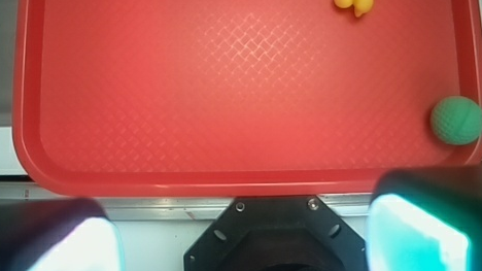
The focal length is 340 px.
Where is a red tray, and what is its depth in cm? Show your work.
Pixel: (176, 74)
Opposite edges: (19, 28), (480, 28)
Apparent size = 480 - 19 = 461 px
True size ~ 41.4 cm
Depth = focal length * true size / apparent size = 340 * 41.4 / 461 = 30.5 cm
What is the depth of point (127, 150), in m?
0.29
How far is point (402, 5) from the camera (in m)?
0.31
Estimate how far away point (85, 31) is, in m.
0.30
